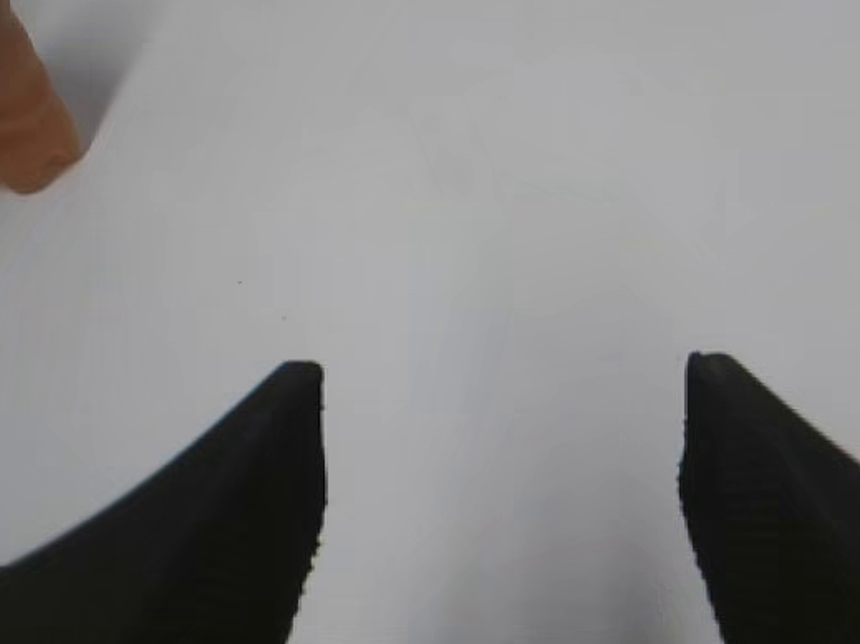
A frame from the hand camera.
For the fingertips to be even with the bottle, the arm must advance 30.6 cm.
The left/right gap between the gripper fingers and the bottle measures 23.5 cm left.
